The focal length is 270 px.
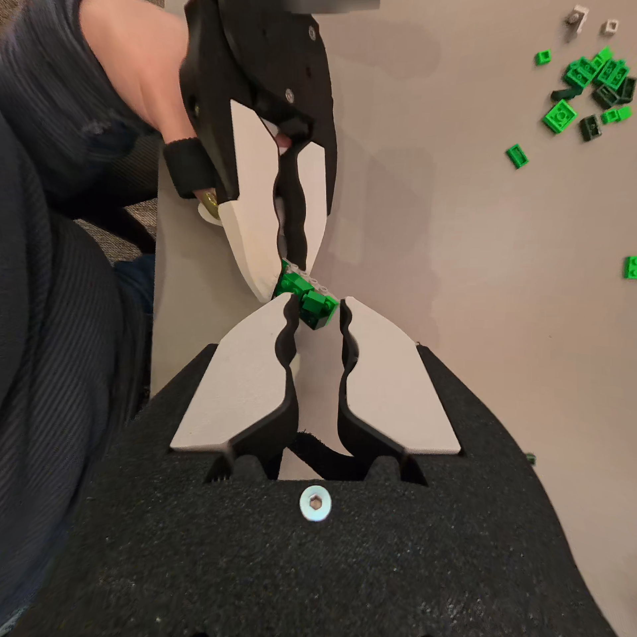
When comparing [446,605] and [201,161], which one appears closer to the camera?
[446,605]

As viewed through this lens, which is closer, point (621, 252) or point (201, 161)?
point (201, 161)

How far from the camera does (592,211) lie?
0.646ft

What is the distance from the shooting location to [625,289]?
0.20m

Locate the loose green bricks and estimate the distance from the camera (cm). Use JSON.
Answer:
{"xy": [582, 74], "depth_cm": 18.8}

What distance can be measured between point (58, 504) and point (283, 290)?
0.702 feet

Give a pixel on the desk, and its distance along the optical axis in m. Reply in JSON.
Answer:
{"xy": [448, 310], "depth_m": 0.205}

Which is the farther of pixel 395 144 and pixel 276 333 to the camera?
pixel 395 144

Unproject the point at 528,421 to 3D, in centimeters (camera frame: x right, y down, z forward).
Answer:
(16.0, 7.9, 20.4)

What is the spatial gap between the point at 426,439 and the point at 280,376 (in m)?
0.04

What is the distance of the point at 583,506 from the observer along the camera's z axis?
0.670 feet

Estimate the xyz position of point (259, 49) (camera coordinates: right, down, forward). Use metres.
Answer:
(-0.026, -0.119, 0.118)

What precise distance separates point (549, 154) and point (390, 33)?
0.484ft

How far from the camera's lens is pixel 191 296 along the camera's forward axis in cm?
21.3

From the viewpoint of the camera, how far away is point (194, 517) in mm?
47

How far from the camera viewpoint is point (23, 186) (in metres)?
0.17

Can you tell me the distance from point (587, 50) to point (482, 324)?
0.21 meters

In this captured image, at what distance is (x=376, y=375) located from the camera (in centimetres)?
8.2

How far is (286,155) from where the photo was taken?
0.15 m
